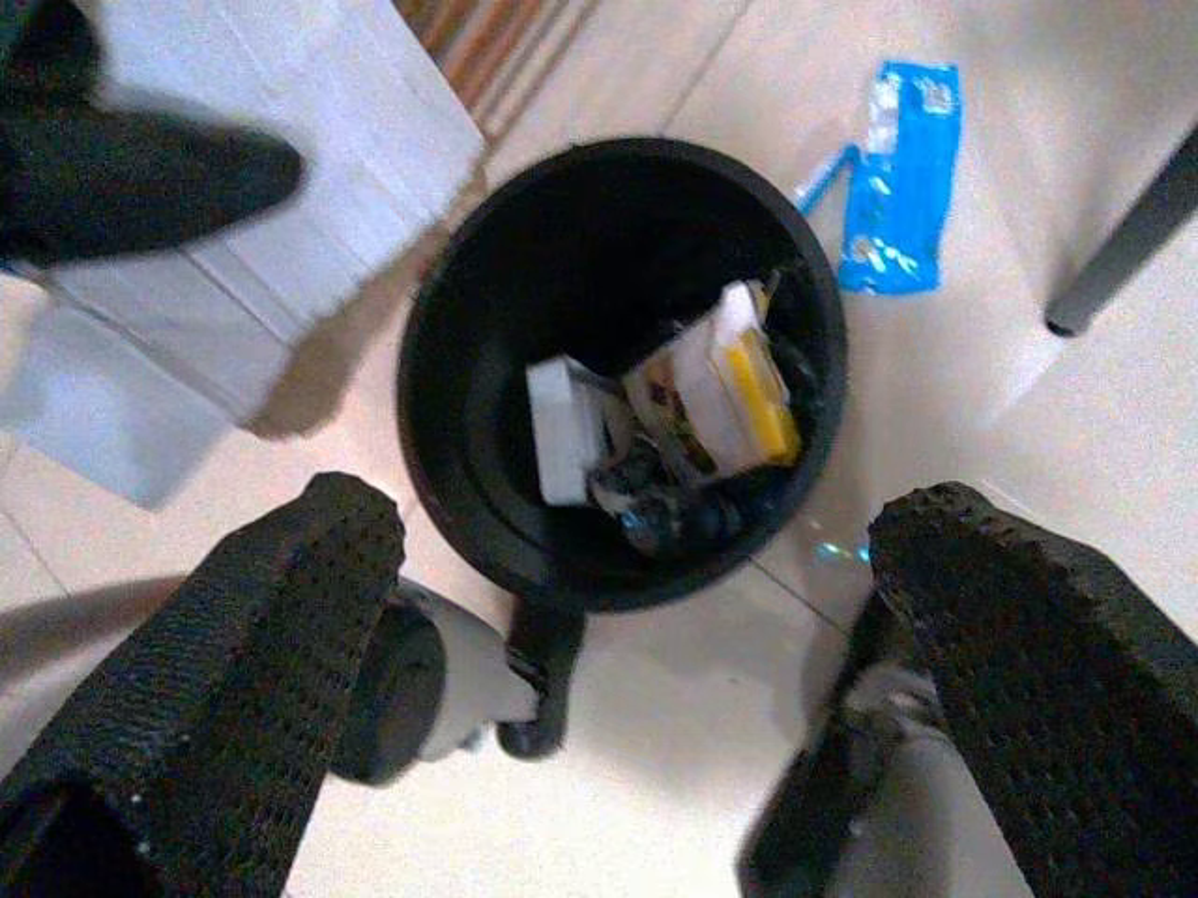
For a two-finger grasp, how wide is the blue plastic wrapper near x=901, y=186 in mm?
I'd say 71 mm.
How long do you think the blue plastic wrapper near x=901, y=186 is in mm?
I make the blue plastic wrapper near x=901, y=186 about 177 mm.
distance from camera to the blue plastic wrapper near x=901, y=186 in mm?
Somewhere near 564 mm.
